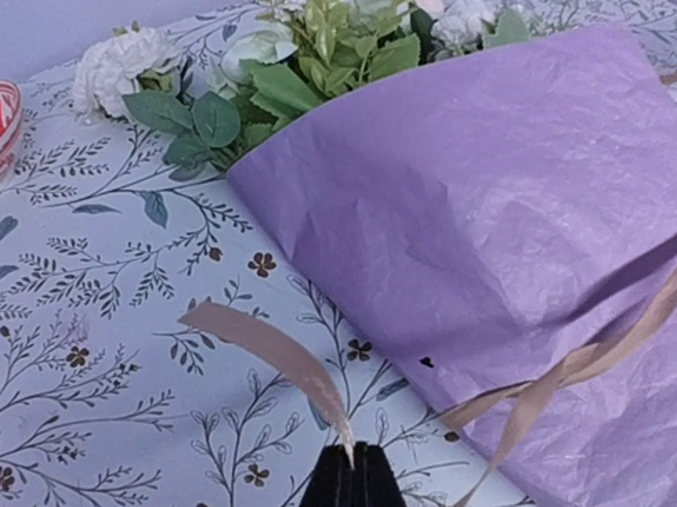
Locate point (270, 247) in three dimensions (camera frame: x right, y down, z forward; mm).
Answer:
(-42, -3, 290)

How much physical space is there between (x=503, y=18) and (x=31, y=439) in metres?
0.38

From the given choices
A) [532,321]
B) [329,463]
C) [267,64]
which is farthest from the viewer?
[267,64]

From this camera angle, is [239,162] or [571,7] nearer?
[239,162]

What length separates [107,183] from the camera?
31.9 cm

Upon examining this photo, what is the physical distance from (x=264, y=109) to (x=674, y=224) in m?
0.24

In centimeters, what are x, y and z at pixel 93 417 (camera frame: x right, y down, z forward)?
(-13.7, 9.3, 23.0)

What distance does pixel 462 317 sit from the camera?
22.2 centimetres

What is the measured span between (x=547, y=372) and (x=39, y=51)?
0.53 metres

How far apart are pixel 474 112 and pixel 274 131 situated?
11.6cm

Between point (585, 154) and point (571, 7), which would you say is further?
point (571, 7)

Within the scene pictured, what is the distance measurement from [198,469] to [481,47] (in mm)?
292

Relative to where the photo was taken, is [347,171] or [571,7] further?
[571,7]

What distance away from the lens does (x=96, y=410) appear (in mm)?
232

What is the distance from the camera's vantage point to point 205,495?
0.694 ft

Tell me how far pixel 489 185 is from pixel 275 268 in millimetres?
134

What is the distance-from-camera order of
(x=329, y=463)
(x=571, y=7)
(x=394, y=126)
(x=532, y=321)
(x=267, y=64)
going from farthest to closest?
(x=571, y=7) > (x=267, y=64) > (x=394, y=126) > (x=532, y=321) > (x=329, y=463)

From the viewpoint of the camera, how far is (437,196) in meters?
0.23

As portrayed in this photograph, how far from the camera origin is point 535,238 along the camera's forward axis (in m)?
0.22

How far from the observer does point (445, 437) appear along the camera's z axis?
22.8cm

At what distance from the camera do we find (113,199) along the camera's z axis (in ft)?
1.02

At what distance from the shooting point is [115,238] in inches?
11.56

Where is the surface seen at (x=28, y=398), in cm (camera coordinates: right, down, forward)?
(-18.5, 8.9, 23.2)
